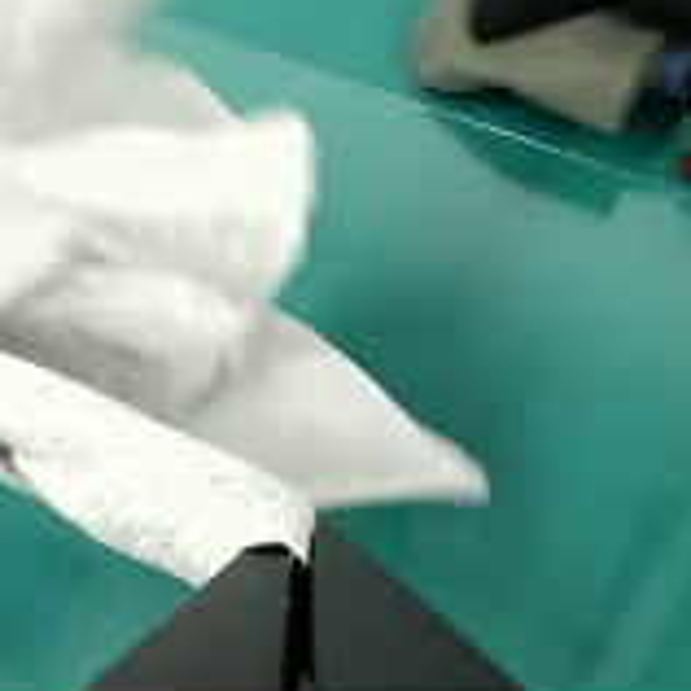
From where the picture was taken, the surface at (260,653) is about 4.6 in away.
From where the picture was taken, the surface at (360,513) is about 22.6 in away.
From where the picture was taken, the surface at (185,666) is about 4.3 in away.
